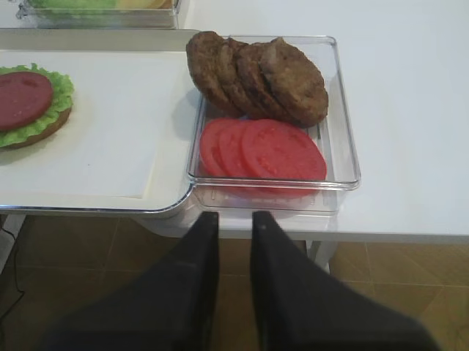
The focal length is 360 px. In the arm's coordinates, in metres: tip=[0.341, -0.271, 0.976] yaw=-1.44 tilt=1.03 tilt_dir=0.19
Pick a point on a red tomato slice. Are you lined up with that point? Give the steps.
Red tomato slice: pixel (210, 157)
Going straight down, the gripper lands at: (256, 338)
Gap right in the image ≈ -0.033 m
Gap up in the image ≈ 0.133 m
Image right, in the arm's axes = (cos(yaw), sin(yaw)) = (cos(-1.44), sin(-1.44)) = (0.130, -0.991)
Image up, in the arm's axes = (-sin(yaw), cos(yaw)) = (0.991, 0.130)
Move = gap right × image right + gap up × image up = -0.033 × (0.130, -0.991) + 0.133 × (0.991, 0.130) = (0.128, 0.050) m
Target = tip + move = (0.341, -0.271) + (0.128, 0.050) = (0.469, -0.221) m
Length of the move = √(0.128² + 0.050²) = 0.137 m
Lined up (within 0.02 m)? 0.137 ≥ 0.02, so no
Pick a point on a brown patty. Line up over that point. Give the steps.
Brown patty: pixel (202, 49)
Going straight down, the gripper lands at: (256, 338)
Gap right in the image ≈ -0.039 m
Gap up in the image ≈ 0.232 m
Image right, in the arm's axes = (cos(yaw), sin(yaw)) = (cos(-1.44), sin(-1.44)) = (0.130, -0.991)
Image up, in the arm's axes = (-sin(yaw), cos(yaw)) = (0.991, 0.130)
Move = gap right × image right + gap up × image up = -0.039 × (0.130, -0.991) + 0.232 × (0.991, 0.130) = (0.225, 0.069) m
Target = tip + move = (0.341, -0.271) + (0.225, 0.069) = (0.566, -0.202) m
Length of the move = √(0.225² + 0.069²) = 0.235 m
Lined up already (within 0.02 m)? 0.235 ≥ 0.02, so no
